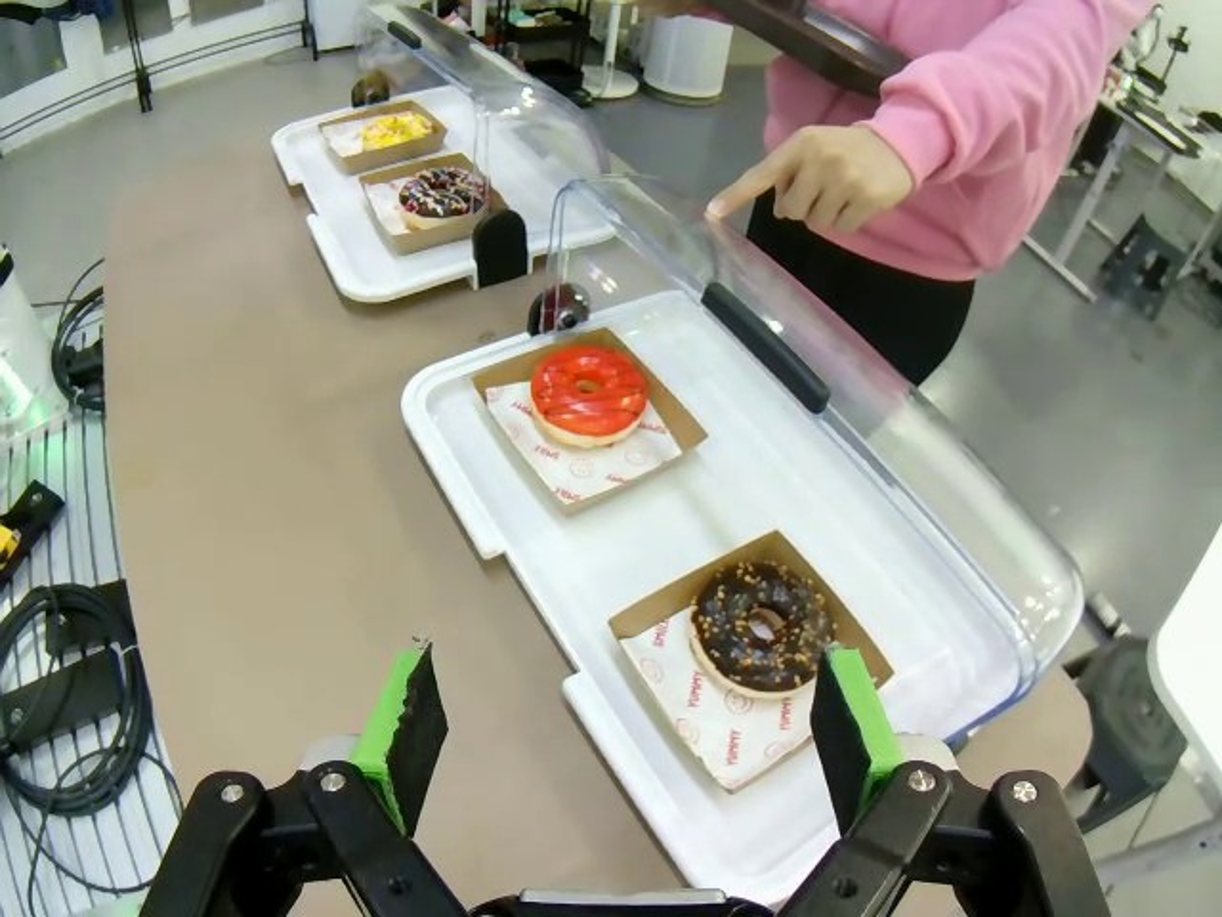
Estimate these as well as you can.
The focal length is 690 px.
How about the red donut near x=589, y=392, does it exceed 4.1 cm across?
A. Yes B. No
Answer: A. Yes
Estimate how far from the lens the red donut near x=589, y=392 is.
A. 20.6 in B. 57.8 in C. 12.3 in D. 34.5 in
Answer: A. 20.6 in
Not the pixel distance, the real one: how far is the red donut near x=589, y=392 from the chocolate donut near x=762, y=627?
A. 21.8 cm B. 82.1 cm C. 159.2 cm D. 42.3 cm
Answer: A. 21.8 cm
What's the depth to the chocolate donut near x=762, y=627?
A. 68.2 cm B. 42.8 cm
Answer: B. 42.8 cm
